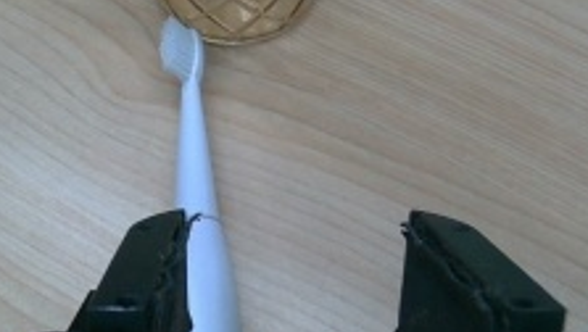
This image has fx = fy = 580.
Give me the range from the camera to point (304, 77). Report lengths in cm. About 22.7 cm.
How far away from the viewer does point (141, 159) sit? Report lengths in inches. About 8.1 in.
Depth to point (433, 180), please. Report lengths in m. About 0.207 m.
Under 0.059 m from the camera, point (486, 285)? No.
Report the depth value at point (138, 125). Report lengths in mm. About 213 mm.
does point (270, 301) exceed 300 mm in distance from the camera No.
